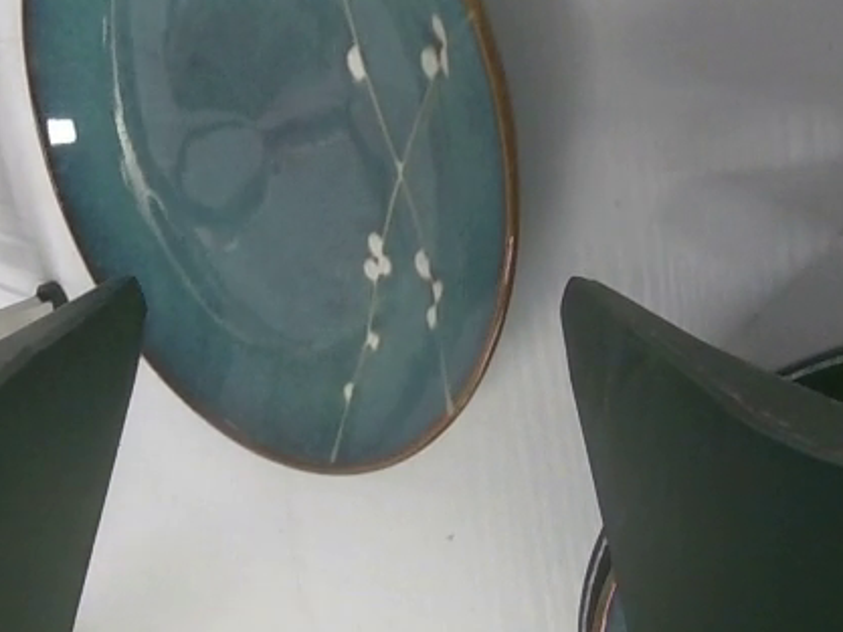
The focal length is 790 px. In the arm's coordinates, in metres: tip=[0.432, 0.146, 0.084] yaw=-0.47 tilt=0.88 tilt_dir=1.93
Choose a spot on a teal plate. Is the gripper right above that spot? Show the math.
Teal plate: pixel (267, 83)
Where the gripper would land: (488, 239)
Gap right in the picture ≈ -0.095 m
Gap up in the picture ≈ 0.024 m
Picture right, in the arm's axes = (cos(yaw), sin(yaw)) = (cos(-0.47), sin(-0.47)) = (0.892, -0.453)
Picture up, in the arm's axes = (-sin(yaw), cos(yaw)) = (0.453, 0.892)
Move = gap right × picture right + gap up × picture up = -0.095 × (0.892, -0.453) + 0.024 × (0.453, 0.892) = (-0.074, 0.064) m
Goal = tip + move = (0.432, 0.146) + (-0.074, 0.064) = (0.358, 0.210) m
Length of the move = √((-0.074)² + 0.064²) = 0.098 m
Lined up (within 0.02 m)? 0.098 ≥ 0.02, so no
